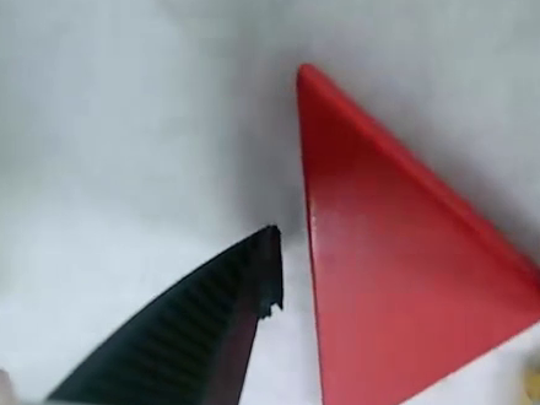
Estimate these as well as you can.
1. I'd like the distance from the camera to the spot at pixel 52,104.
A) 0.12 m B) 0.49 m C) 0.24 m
A)
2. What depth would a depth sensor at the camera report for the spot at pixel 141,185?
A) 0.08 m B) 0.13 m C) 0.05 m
B)
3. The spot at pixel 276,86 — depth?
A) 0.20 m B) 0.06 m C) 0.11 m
C)
